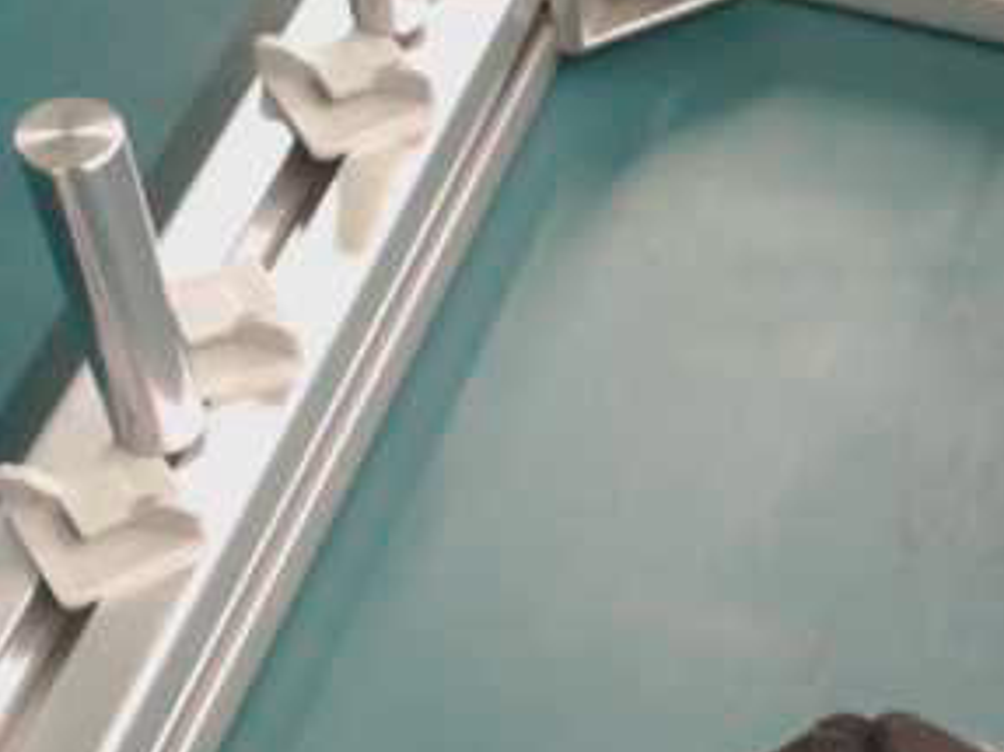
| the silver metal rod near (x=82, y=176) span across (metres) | 0.011 |
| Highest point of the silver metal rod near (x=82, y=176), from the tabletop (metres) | 0.079 |
